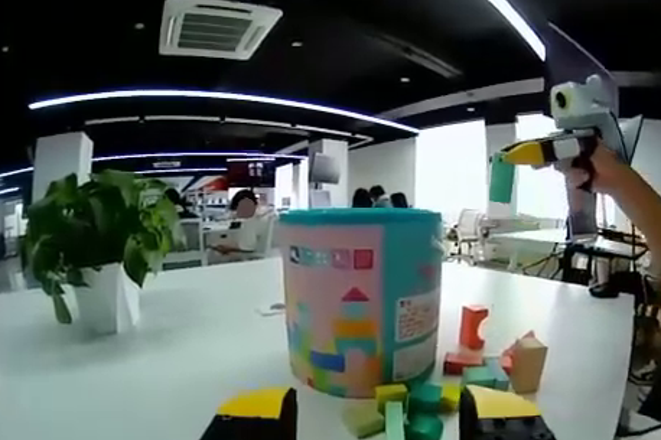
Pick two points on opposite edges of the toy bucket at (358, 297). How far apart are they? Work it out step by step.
Real size ≈ 16.9 cm
Edges: (286, 302), (438, 302)
Size in pixels = 438 - 286 = 152 px
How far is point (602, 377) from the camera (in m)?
0.299
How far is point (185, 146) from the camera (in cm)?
555.4
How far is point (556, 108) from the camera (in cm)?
31.5
